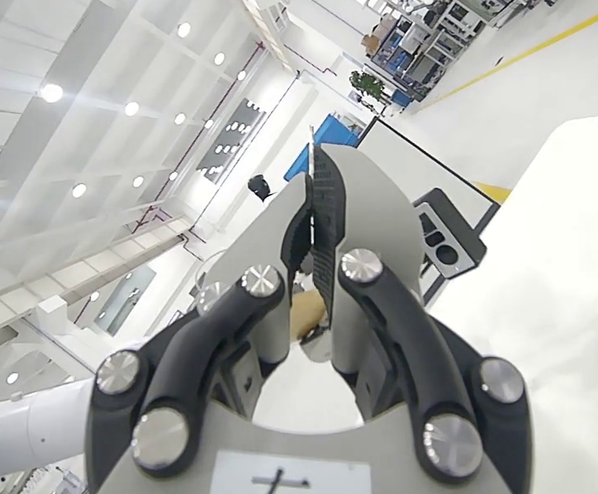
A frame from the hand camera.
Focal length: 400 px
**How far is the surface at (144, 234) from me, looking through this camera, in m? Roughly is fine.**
About 6.67 m.

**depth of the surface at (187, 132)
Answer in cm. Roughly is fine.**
About 653 cm.

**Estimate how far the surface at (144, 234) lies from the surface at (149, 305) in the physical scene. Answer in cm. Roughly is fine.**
About 118 cm.

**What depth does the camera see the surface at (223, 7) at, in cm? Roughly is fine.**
About 512 cm.

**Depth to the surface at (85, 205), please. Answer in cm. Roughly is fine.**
About 536 cm.

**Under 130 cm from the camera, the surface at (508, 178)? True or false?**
False.

